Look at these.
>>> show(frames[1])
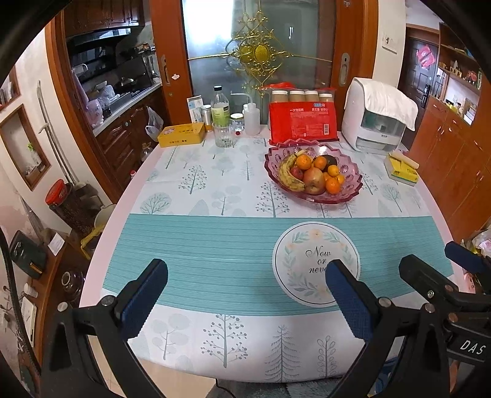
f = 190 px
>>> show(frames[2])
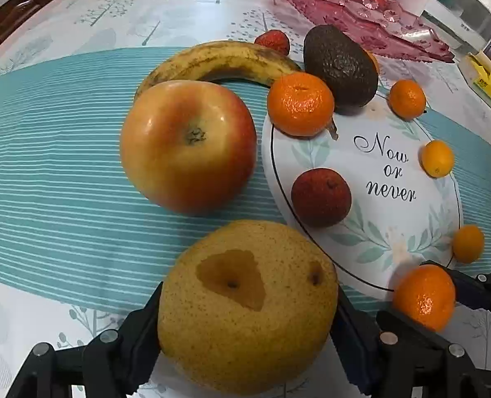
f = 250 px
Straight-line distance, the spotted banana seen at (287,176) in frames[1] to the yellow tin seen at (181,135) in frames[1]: 45.9cm.
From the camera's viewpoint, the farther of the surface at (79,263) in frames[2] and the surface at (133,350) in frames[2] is the surface at (79,263) in frames[2].
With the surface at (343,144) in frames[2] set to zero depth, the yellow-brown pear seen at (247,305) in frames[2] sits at -10.8cm.
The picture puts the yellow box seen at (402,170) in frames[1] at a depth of 49.5cm.
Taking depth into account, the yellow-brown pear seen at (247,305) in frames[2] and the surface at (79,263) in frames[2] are 10.4cm apart.
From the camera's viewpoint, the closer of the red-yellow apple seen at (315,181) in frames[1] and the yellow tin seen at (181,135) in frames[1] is the red-yellow apple.
